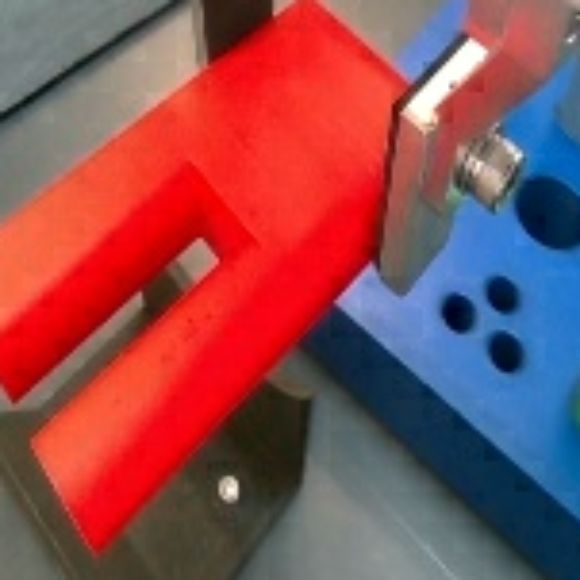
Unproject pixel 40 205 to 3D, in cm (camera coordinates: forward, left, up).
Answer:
(13.6, 5.7, 1.4)

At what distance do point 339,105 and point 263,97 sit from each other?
0.063 feet

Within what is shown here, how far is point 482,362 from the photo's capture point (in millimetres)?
289

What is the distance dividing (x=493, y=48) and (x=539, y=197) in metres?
0.275

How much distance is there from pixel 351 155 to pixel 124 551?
202 millimetres

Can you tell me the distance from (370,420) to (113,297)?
8.47 inches

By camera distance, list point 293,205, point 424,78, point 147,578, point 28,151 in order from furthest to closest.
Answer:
1. point 28,151
2. point 147,578
3. point 293,205
4. point 424,78

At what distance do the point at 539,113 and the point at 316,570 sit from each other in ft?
0.818

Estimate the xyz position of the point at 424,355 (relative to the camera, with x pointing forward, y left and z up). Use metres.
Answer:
(0.290, -0.065, -0.024)

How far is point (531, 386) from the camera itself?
0.285 metres

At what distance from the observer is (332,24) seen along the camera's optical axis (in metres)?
0.160

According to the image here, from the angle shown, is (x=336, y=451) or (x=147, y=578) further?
(x=336, y=451)

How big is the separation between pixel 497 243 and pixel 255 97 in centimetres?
21.3

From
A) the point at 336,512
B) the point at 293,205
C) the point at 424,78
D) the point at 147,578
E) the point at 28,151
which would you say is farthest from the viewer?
the point at 28,151

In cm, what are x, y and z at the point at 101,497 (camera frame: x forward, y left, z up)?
(11.3, 3.5, -2.9)

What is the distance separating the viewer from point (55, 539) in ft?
0.836

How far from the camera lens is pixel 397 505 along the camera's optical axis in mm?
308

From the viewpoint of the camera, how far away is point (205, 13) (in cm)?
14.7

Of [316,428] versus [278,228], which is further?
[316,428]

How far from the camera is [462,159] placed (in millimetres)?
116

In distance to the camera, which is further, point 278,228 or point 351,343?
point 351,343

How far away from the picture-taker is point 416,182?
11.6 cm

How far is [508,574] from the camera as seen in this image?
29.5cm
